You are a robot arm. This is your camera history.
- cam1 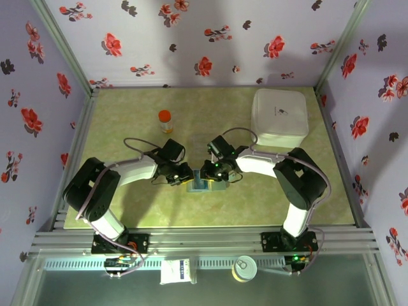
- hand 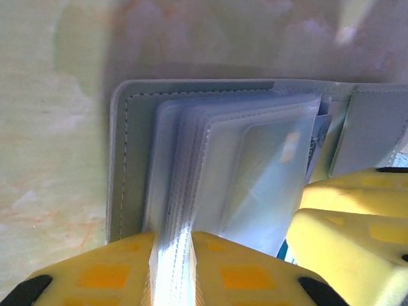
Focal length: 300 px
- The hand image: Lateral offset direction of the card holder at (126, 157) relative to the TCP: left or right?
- Left
